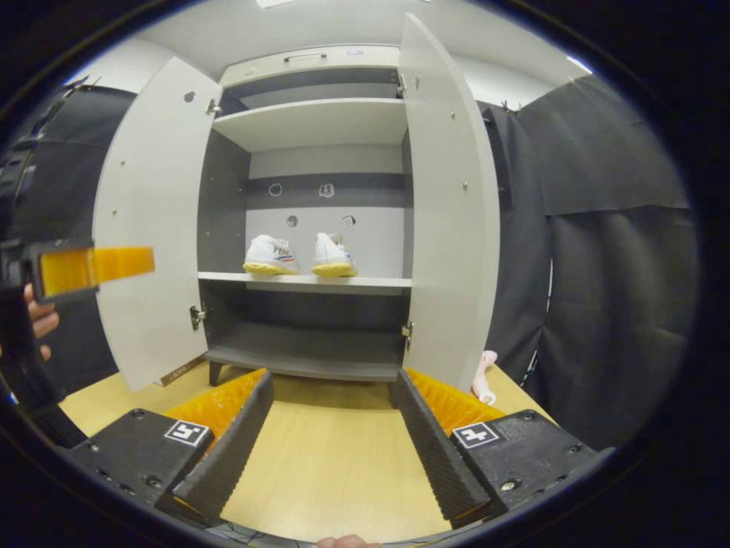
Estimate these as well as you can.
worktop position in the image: (331, 457)
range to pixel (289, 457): 29 cm
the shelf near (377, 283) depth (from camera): 44 cm
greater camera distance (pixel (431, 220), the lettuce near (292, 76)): Can't see any lettuce
